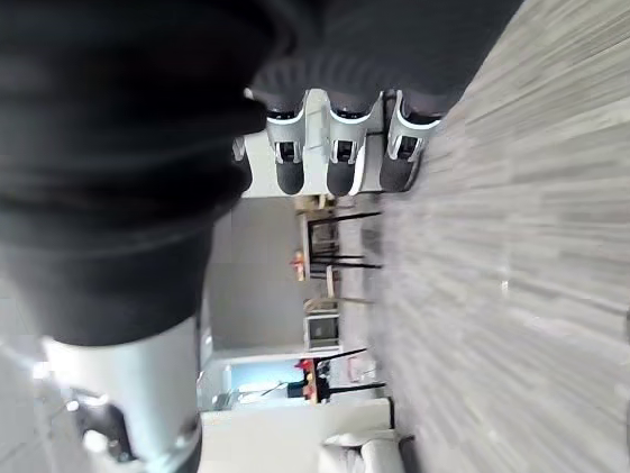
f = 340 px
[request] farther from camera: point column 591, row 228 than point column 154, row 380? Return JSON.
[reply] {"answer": true}
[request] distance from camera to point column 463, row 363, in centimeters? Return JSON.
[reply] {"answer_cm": 142.7}
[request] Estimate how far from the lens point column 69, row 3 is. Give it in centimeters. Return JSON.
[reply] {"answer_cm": 4.0}
